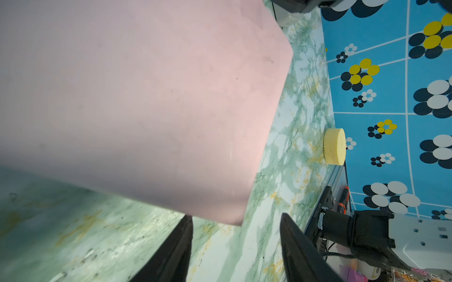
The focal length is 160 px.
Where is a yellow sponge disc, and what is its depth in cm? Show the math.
Location: (334, 146)
Opposite edges: (334, 128), (334, 164)
Span in the image = 164 - 128 = 36 px
Physical span: about 9.6 cm
Distance = focal length * physical span / span in the image = 160 * 9.6 / 36 = 42.7 cm
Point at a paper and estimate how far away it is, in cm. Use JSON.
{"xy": [146, 97], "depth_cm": 6.6}
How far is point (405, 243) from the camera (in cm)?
25.7
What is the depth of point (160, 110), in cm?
6.9
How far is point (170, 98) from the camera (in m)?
0.071
